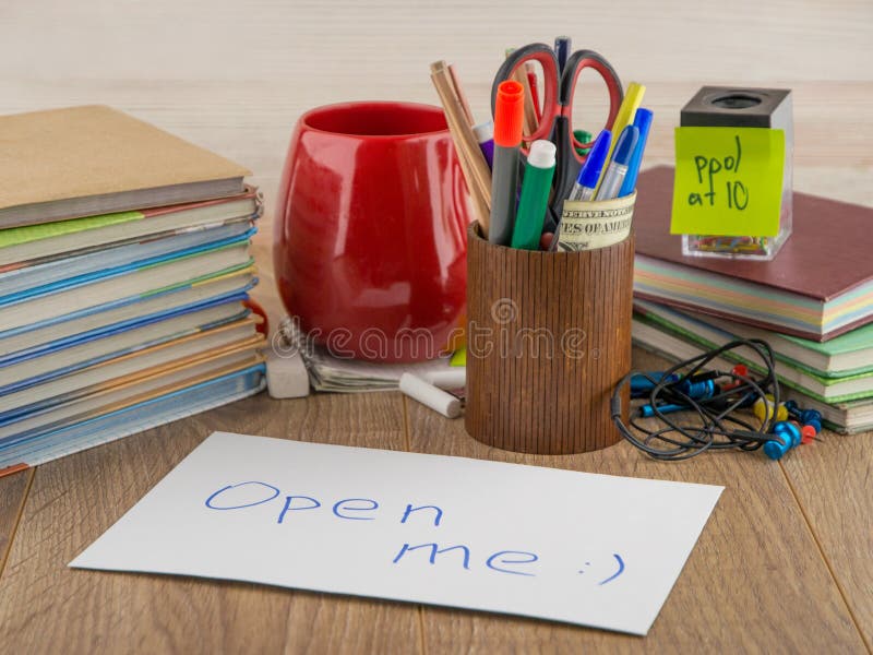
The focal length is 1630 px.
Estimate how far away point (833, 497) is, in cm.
71.7
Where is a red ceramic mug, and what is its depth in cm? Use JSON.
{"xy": [373, 231], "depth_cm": 80.5}
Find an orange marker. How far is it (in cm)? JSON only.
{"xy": [505, 161], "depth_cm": 70.4}
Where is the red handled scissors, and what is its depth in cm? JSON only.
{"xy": [561, 107], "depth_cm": 72.5}
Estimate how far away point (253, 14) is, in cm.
105.1
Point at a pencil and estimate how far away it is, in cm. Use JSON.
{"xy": [465, 144], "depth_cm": 73.5}
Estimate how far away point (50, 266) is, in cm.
72.8
